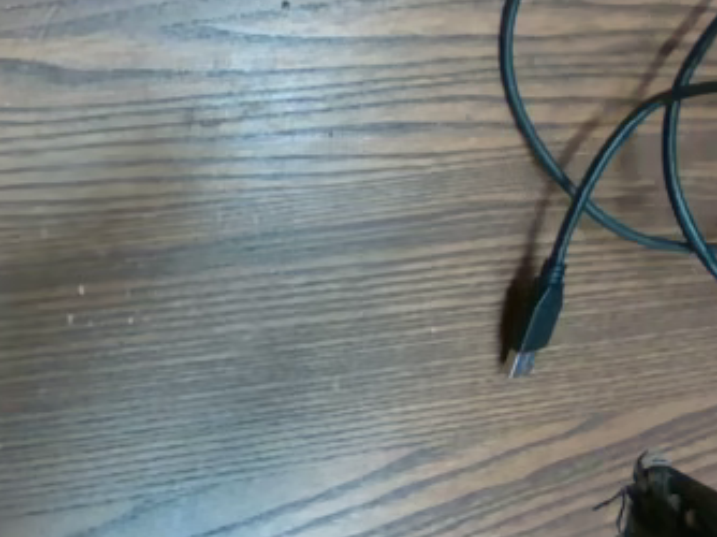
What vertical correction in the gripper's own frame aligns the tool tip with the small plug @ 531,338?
It's 7.2 cm down.

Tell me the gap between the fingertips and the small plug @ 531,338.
Estimated at 18.7 cm.

